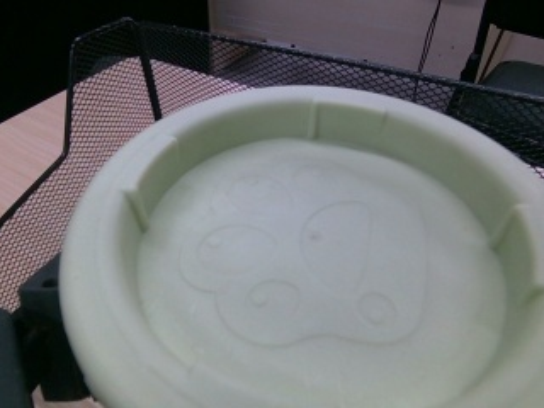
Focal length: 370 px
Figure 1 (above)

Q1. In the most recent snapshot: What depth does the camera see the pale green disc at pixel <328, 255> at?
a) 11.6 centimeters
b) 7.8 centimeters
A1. b

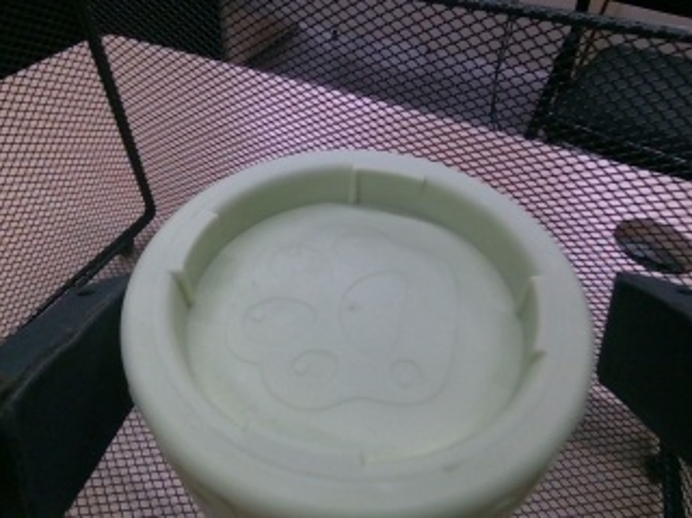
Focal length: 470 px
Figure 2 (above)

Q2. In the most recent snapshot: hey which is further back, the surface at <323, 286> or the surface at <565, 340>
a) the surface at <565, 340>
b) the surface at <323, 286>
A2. b

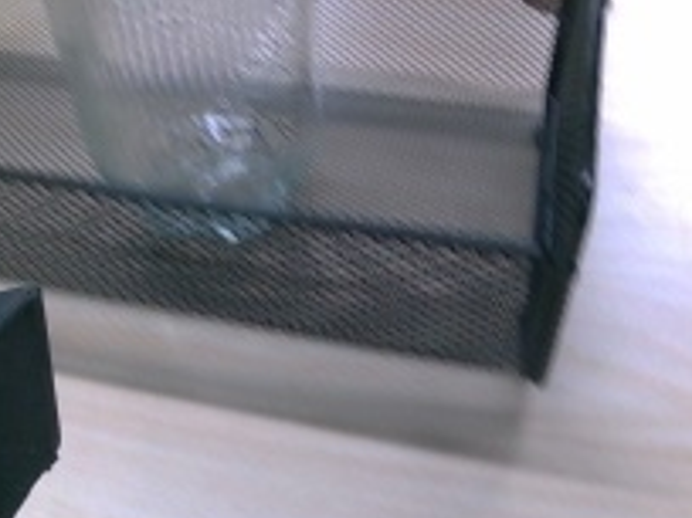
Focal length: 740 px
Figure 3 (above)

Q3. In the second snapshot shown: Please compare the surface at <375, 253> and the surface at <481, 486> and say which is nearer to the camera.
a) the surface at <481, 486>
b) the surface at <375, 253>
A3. a

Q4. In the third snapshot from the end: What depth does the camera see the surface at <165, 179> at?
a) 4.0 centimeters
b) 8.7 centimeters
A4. b

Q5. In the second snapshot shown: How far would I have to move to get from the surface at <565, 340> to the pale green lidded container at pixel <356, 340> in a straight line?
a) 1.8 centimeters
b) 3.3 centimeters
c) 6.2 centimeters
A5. b

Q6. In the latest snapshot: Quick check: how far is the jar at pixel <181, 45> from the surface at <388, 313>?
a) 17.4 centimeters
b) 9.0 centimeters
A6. b

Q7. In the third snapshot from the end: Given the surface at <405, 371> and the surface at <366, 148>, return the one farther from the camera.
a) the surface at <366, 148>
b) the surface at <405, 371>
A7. a

